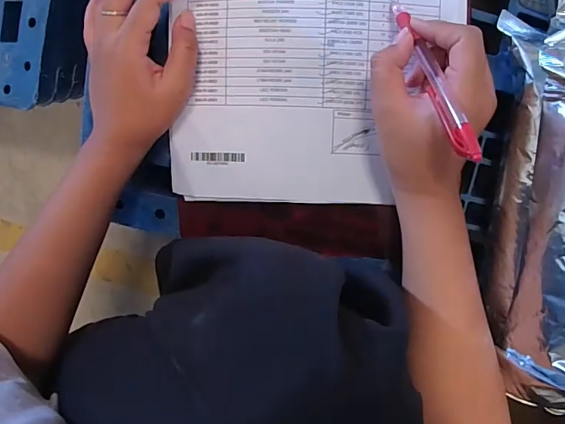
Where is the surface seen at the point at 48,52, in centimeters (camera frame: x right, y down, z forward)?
(-21.3, -14.3, 36.5)

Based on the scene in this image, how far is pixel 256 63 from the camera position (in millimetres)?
327

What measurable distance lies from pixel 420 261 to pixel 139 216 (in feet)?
0.769

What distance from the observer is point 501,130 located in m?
0.317

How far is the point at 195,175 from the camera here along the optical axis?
356mm

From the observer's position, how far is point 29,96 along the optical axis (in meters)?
0.370

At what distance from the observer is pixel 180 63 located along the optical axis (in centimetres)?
30.9

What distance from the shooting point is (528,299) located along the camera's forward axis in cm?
27.3

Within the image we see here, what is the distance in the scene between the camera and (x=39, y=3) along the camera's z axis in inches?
13.47

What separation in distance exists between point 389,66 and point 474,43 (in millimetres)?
55

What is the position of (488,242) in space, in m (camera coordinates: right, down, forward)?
(0.158, 0.023, 0.335)

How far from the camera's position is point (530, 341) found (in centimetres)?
26.9

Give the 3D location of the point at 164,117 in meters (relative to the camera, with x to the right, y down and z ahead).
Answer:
(-0.085, -0.068, 0.323)

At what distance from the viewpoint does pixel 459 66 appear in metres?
0.254
